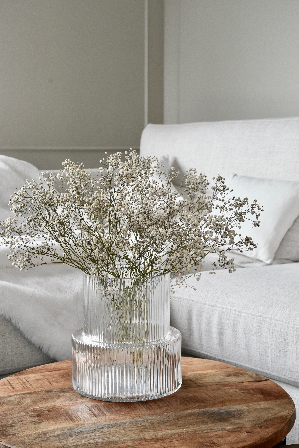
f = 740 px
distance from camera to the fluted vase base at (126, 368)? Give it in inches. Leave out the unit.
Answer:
51.8
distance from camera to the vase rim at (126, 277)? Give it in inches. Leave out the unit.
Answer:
53.3
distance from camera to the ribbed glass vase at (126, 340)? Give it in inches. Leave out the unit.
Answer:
51.9
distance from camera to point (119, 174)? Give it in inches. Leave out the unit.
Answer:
50.9
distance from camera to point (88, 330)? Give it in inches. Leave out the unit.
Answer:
53.4
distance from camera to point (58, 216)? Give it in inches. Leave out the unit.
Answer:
52.1
